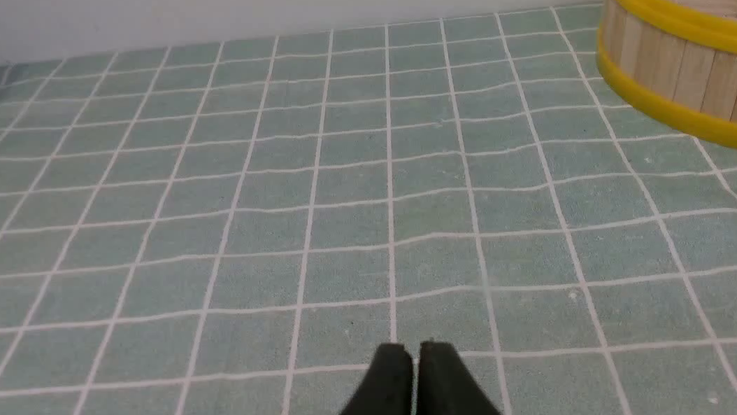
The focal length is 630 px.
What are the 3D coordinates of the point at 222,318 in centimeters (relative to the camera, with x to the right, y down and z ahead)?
(-7.4, 5.6, 32.1)

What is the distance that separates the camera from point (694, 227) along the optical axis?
0.327 m

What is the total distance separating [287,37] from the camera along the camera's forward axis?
0.568 m

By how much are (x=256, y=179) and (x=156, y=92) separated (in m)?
0.161

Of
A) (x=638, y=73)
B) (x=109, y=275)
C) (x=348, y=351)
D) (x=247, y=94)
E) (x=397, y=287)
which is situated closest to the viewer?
(x=348, y=351)

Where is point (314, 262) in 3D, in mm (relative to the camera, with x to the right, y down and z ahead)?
(-29, 30, 345)

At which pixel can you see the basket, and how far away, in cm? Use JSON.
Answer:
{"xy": [712, 78], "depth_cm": 36.3}

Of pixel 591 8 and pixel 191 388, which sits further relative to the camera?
pixel 591 8

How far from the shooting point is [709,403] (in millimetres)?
250

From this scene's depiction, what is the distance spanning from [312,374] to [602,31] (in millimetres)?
326

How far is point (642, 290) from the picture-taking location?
0.301 m

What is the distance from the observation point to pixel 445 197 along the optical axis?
372 millimetres

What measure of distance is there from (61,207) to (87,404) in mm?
163

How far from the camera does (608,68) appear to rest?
445 millimetres

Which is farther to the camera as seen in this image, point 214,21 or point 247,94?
point 214,21

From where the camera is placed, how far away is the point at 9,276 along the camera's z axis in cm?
36.4

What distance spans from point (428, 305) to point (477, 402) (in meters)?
0.221

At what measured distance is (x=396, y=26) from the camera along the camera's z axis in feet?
1.843
